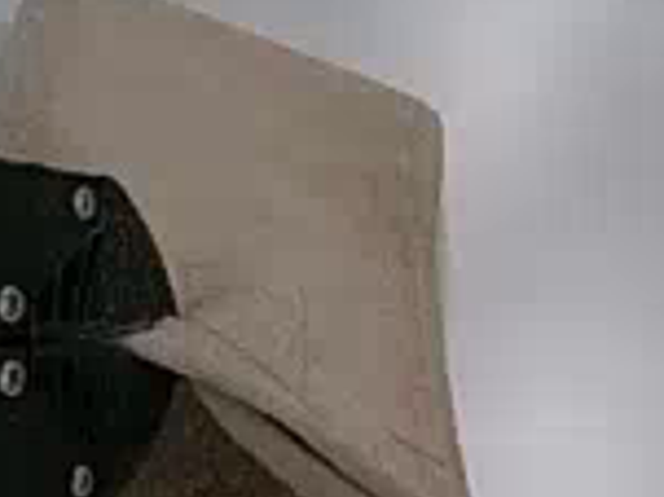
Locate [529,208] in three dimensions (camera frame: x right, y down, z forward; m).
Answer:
(0.104, -0.021, 0.493)

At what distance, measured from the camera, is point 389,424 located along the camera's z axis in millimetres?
329

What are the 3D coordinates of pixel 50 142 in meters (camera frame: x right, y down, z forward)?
(-0.096, -0.036, 0.362)

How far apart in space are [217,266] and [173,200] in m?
0.032

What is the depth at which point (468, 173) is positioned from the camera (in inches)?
19.39

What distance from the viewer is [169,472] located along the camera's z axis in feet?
0.950

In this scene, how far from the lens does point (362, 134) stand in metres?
0.444

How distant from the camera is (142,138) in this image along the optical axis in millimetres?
384

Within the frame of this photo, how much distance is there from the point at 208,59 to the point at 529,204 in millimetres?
176

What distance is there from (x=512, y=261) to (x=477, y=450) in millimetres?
124

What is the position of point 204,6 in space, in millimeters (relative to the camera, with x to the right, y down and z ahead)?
(-59, -117, 494)

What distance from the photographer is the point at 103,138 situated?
374mm

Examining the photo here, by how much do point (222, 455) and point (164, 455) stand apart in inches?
0.68

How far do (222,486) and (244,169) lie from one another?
14.7 cm

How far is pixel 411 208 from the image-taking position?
421mm

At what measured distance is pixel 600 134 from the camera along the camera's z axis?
0.583 metres

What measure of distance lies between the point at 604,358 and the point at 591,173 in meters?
0.150

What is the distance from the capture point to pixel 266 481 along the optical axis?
0.978 ft
